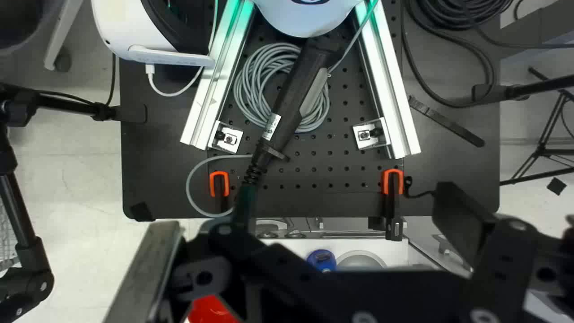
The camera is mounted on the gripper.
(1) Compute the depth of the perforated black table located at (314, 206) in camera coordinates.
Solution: Approx. 53.4 cm.
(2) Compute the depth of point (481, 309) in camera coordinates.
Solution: Approx. 7.1 cm.
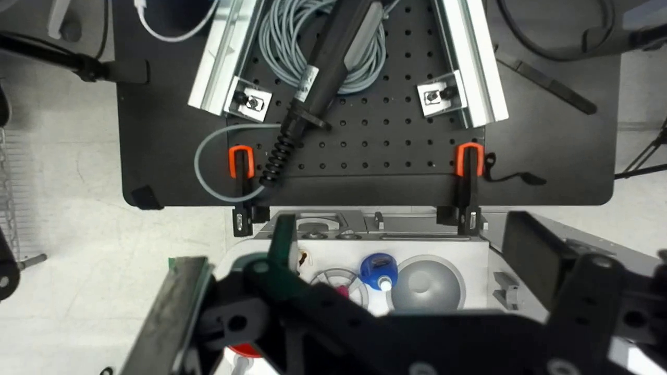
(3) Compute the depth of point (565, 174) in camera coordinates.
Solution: Approx. 47.2 cm.
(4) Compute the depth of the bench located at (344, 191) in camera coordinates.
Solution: Approx. 47.8 cm.
